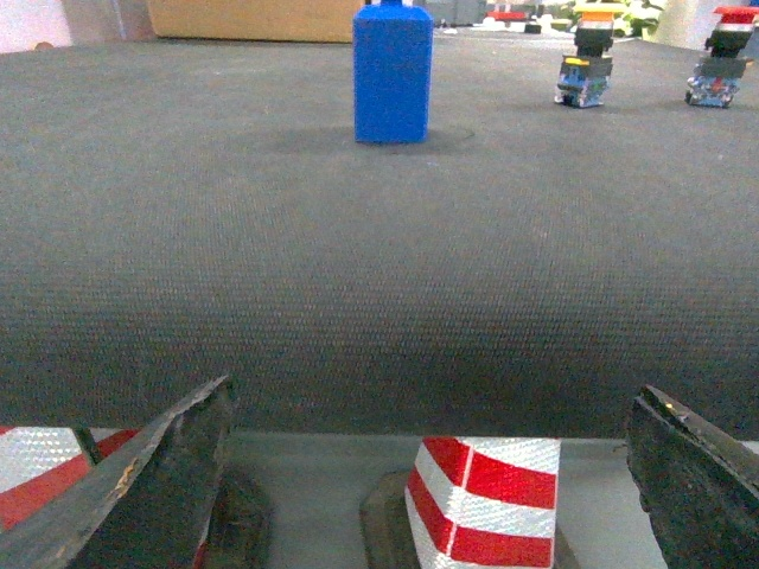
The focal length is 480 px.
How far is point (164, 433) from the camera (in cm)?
7.8
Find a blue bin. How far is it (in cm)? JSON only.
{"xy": [391, 30], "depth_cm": 25.5}
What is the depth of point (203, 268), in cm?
17.5
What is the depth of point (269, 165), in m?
0.266
